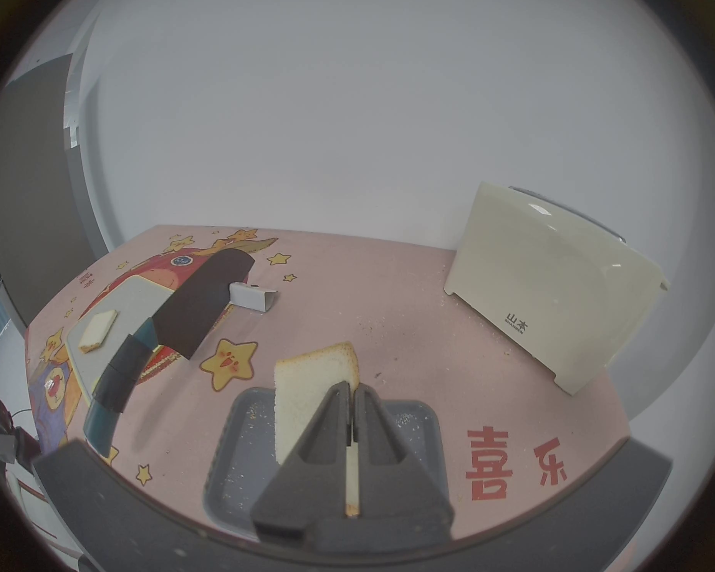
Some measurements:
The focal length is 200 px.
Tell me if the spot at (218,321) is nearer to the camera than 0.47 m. yes
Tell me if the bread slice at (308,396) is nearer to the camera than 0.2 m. yes
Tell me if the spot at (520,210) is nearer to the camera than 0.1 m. no
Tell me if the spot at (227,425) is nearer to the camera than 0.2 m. yes
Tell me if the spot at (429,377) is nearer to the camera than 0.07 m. no
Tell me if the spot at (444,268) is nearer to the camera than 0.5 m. yes
